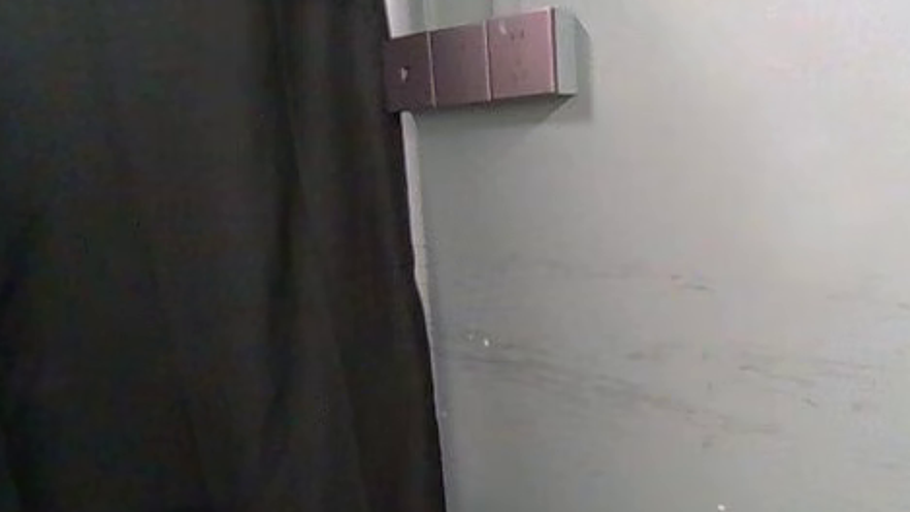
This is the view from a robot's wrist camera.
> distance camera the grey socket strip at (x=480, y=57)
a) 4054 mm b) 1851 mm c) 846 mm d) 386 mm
c
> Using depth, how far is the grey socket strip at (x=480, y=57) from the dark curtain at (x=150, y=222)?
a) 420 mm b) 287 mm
a
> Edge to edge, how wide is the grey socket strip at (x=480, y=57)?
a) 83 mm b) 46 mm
a
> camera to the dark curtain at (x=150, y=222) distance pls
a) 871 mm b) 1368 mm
a
